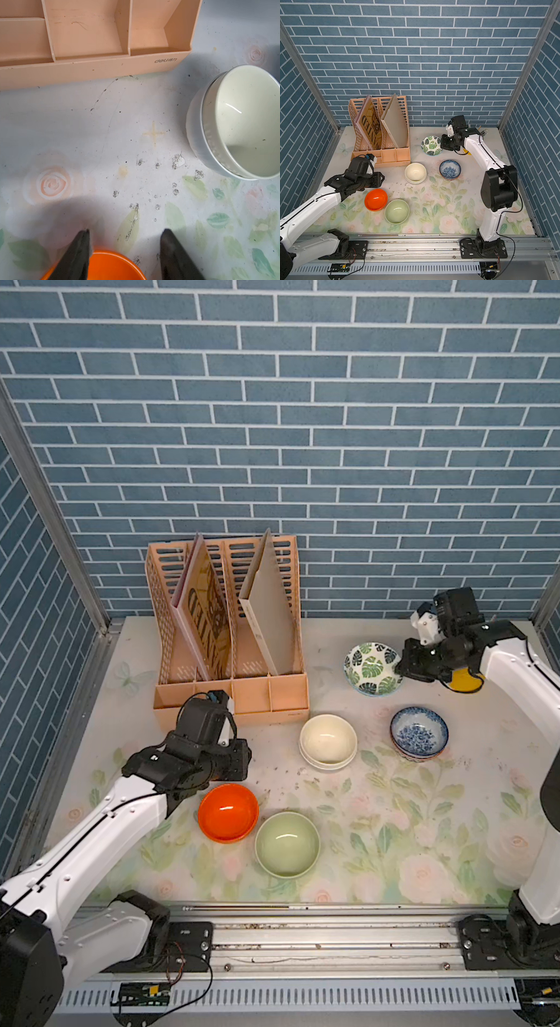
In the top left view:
aligned with the floral desk cover at x=68, y=138 within 4 centimeters? Answer in JSON.
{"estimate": false}
how much do i slide the jaws over and up or down so they're lined up on the peach plastic file organiser at x=68, y=74
(in centimeters) Answer in JSON. Positive means right and down.
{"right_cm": -6.4, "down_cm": -4.6}
In this picture, how far from the camera is the round cream ceramic bowl at x=255, y=124? (in centimeters) Answer in JSON.
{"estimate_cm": 22.9}
Estimate how far the round cream ceramic bowl at x=255, y=124 sits to the left or right of the gripper tips. (in centimeters) Answer in JSON. Use signs: + is right.
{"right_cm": 16.4}
How far must the end effector move forward until its tips are level with the peach plastic file organiser at x=68, y=74? (in centimeters) Answer in JSON.
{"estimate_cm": 13.9}
